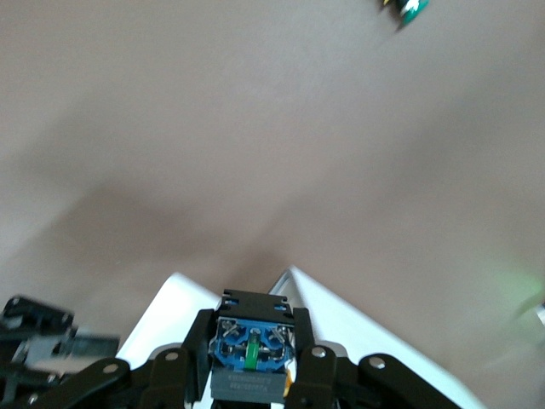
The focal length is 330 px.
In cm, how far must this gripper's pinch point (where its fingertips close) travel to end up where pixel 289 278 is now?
32.3

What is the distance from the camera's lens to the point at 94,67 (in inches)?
17.42

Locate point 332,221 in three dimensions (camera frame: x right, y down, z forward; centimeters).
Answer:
(8.9, 2.5, 50.5)

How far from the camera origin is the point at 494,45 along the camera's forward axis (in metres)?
0.476

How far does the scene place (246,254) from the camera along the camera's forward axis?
1.651 feet

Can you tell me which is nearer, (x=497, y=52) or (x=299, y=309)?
(x=299, y=309)

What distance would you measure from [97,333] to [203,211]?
0.833ft

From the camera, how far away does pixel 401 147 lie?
49.2cm

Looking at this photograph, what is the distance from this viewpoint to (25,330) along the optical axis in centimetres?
31.8

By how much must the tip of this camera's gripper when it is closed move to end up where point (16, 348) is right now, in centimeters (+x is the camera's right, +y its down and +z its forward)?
(-22.9, 7.2, 14.0)

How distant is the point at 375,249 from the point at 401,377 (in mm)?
435

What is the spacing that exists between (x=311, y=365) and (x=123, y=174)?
439 millimetres

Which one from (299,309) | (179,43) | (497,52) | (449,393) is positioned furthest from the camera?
(449,393)

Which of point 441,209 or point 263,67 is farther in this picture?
point 441,209

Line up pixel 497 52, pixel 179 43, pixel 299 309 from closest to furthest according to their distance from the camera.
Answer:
1. pixel 299 309
2. pixel 179 43
3. pixel 497 52

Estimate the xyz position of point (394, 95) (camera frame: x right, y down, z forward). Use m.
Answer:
(0.175, -0.161, 0.478)

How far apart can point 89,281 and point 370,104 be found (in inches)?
19.42

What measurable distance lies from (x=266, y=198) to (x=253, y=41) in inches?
8.63

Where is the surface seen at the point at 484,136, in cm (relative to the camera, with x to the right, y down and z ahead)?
(32.0, -10.5, 49.9)

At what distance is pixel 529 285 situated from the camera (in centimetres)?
55.0

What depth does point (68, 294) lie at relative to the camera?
1.618ft

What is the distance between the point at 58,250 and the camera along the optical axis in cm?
48.1

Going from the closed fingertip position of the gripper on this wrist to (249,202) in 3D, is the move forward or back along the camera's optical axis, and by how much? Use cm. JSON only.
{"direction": "forward", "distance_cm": 32.6}

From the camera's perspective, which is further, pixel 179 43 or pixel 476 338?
pixel 476 338

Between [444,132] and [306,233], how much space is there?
25.6 cm

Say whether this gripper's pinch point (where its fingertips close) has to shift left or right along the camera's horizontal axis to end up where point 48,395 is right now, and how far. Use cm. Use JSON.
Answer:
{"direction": "left", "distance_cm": 5.5}

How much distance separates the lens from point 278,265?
1.674 feet
